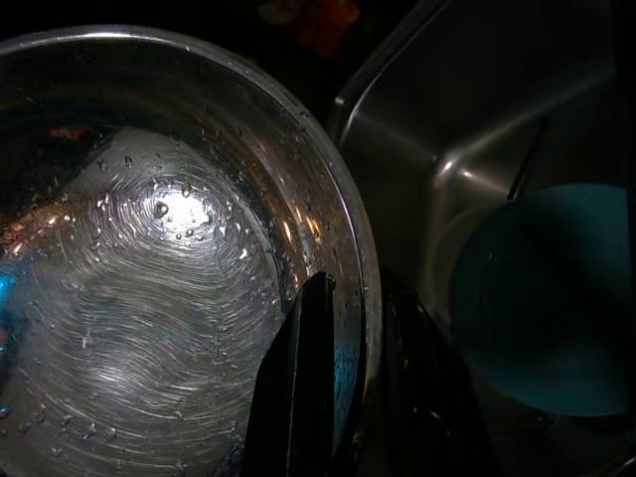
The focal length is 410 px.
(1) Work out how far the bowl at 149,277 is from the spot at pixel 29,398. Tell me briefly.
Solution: Somewhere around 57 mm.
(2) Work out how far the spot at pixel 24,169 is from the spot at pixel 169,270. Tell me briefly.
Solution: Somewhere around 61 mm.
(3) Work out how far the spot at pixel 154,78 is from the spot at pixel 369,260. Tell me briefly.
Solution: Somewhere around 80 mm.
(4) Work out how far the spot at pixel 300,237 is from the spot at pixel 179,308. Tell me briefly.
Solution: Somewhere around 49 mm.
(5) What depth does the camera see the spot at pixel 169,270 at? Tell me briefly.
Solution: 137 mm or so.
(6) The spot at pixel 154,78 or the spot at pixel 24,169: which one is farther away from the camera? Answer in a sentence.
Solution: The spot at pixel 24,169 is deeper.
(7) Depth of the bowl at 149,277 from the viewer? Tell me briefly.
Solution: Roughly 137 mm from the viewpoint.
